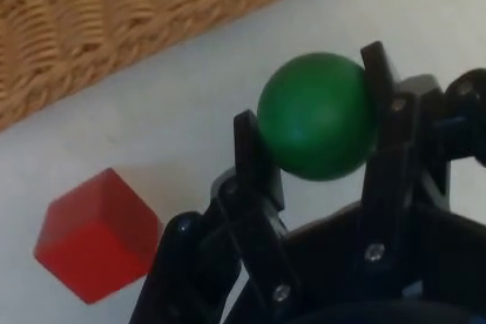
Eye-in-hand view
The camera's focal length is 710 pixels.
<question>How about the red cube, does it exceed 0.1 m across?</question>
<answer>nope</answer>
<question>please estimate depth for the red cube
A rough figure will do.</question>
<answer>0.39 m</answer>
